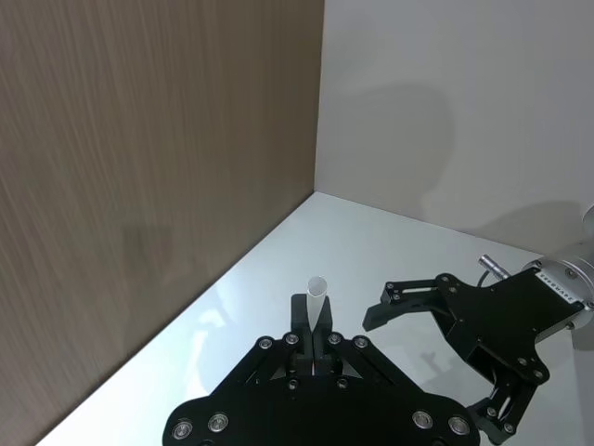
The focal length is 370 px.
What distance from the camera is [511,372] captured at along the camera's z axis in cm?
22.0

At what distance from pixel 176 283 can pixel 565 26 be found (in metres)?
0.653

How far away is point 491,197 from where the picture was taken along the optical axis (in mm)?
682

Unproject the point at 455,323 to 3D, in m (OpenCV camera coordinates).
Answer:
(0.108, 0.067, 0.246)

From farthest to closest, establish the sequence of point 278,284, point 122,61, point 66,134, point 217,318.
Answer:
point 278,284 → point 217,318 → point 122,61 → point 66,134

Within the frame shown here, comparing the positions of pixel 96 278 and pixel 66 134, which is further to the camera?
pixel 96 278

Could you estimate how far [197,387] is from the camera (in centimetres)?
43.6

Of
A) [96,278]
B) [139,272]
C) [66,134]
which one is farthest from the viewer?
[139,272]

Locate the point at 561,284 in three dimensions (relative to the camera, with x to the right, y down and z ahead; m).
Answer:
(0.191, 0.043, 0.261)

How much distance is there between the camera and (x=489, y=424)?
0.201 metres

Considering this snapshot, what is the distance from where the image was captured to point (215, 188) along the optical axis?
52.9 centimetres

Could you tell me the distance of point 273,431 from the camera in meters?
0.119

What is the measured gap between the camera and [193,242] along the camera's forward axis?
0.522 metres

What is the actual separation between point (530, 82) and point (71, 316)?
69.9cm

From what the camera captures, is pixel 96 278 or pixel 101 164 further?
pixel 96 278

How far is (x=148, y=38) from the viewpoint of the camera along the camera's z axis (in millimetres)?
355

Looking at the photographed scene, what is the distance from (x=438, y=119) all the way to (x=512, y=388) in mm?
541

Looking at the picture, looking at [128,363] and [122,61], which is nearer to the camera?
[122,61]

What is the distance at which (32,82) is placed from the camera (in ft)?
0.911

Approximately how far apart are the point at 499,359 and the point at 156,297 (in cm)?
41.0

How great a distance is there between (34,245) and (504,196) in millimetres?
711

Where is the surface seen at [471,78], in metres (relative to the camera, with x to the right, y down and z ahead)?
(0.289, -0.240, 0.595)

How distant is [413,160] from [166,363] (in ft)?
1.839
